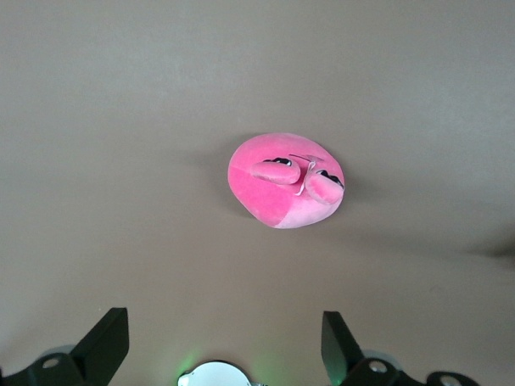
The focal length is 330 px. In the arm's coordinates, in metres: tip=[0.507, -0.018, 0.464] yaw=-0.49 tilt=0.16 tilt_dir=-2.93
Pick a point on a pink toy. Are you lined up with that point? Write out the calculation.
Pink toy: pixel (286, 180)
Spot straight below the gripper: (265, 207)
Error right in the picture ≈ 0.030 m
Error up in the picture ≈ 0.046 m
Picture right, in the arm's axes = (cos(yaw), sin(yaw)) = (cos(-0.49), sin(-0.49)) = (0.882, -0.471)
Picture up, in the arm's axes = (-sin(yaw), cos(yaw)) = (0.471, 0.882)
Move = error right * picture right + error up * picture up = 0.030 * (0.882, -0.471) + 0.046 * (0.471, 0.882) = (0.048, 0.026) m
Goal = tip + move = (0.507, -0.018) + (0.048, 0.026) = (0.555, 0.008) m
Distance to move = sqrt(0.048^2 + 0.026^2) = 0.055 m
Lined up (within 0.02 m)? 0.055 >= 0.02, so no
